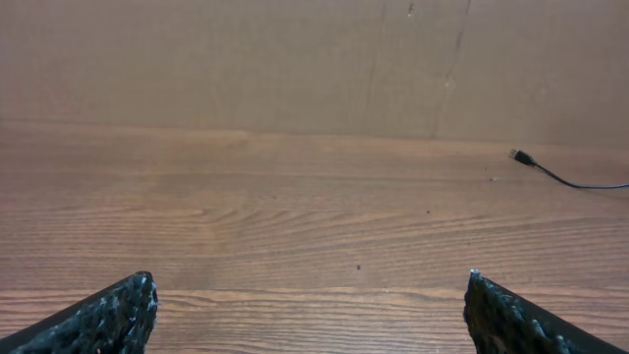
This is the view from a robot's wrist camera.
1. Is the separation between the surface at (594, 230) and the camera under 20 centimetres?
no
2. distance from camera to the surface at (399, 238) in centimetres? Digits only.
37.5
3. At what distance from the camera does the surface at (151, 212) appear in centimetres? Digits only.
38.2
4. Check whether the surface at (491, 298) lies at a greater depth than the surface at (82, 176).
no
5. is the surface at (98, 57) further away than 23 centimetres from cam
yes
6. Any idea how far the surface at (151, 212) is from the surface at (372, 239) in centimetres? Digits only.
26.5
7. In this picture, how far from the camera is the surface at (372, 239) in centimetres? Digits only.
37.0
